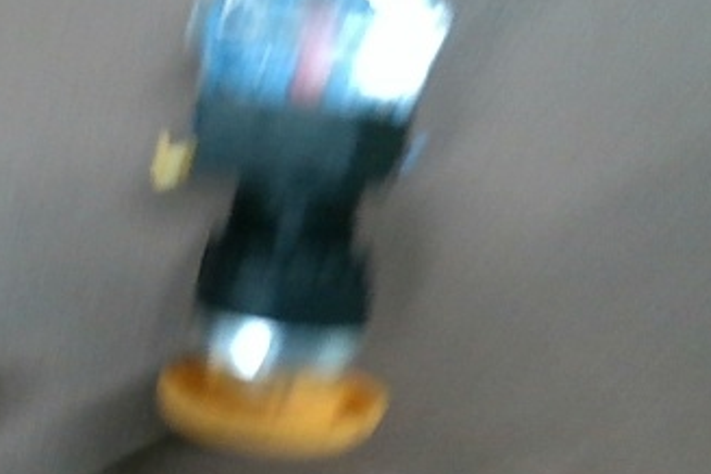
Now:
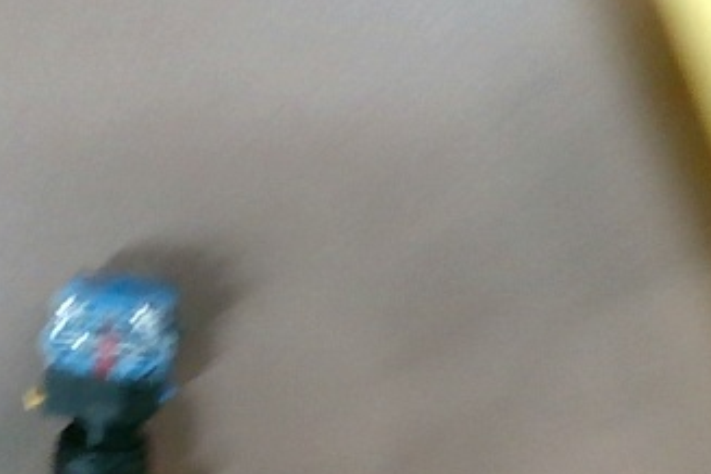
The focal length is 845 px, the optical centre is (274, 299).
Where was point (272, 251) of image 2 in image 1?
out of view
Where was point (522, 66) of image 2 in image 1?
out of view
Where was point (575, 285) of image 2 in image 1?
out of view
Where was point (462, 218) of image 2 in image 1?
out of view
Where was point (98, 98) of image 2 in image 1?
out of view
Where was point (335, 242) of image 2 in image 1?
out of view
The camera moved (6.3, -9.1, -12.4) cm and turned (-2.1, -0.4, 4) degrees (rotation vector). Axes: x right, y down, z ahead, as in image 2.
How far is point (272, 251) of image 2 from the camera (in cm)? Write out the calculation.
In image 1: out of view, so can't triangulate
Depth by eye ~ 25.3 cm
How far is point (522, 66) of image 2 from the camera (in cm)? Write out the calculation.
In image 1: out of view, so can't triangulate
Depth by eye ~ 23.5 cm
